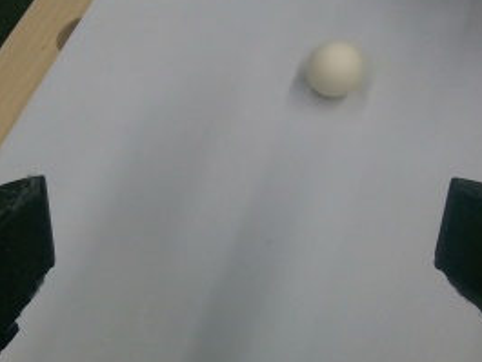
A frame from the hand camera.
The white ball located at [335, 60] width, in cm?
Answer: 4.1
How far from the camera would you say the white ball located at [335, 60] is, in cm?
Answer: 27.2
